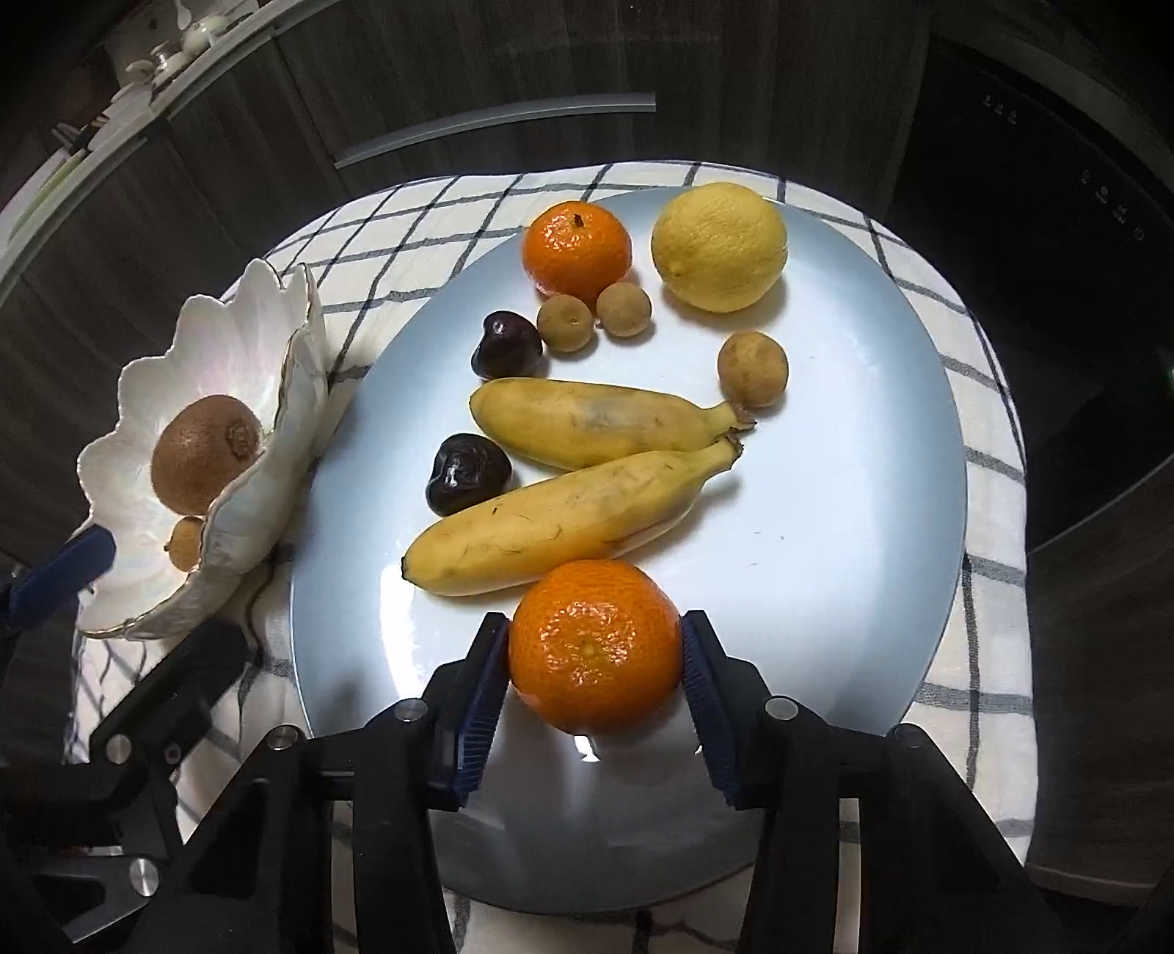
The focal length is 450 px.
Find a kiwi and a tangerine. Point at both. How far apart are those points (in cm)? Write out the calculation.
Kiwi: pixel (210, 445), depth ≈ 13.4 cm
Tangerine: pixel (593, 630), depth ≈ 10.0 cm
Offset across the image ≈ 16.6 cm
Depth offset = 13.4 − 10.0 = 3.4 cm
Straight-line distance = √(offset across the image² + depth offset²) = √(16.6² + 3.4²) = 16.9 cm
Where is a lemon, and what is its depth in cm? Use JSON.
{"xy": [719, 240], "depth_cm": 14.0}
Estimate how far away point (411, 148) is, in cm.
55.7
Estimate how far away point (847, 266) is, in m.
0.167
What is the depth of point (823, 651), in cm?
11.9
